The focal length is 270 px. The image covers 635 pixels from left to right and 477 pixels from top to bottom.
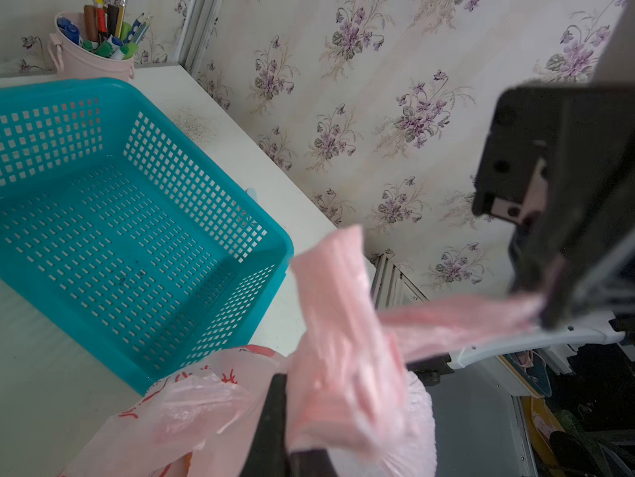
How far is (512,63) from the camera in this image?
0.528 m

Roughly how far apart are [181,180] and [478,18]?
585mm

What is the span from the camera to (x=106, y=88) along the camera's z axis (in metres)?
0.328

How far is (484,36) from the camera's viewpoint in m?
0.520

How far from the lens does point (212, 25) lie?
63.8 cm

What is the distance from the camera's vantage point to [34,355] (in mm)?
240

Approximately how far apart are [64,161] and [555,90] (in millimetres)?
488

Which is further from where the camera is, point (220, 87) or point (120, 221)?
point (220, 87)

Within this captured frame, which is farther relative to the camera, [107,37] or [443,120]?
[443,120]

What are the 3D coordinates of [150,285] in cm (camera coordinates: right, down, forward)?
(-22.7, 5.9, 34.0)

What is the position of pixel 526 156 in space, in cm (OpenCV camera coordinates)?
(9.8, -3.6, 13.9)

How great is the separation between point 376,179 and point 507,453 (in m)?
0.687

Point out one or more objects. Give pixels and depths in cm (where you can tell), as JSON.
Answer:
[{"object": "empty teal basket", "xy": [35, 103], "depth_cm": 26.6}, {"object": "taut pink strip", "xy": [460, 318]}, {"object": "pink pen cup", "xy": [88, 57], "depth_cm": 32.7}]

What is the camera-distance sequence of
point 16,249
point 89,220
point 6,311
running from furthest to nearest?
point 89,220 > point 16,249 > point 6,311

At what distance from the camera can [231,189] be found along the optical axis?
392 millimetres

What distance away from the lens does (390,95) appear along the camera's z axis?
608mm

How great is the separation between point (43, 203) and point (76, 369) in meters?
0.200

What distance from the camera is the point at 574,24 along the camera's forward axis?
1.582 feet
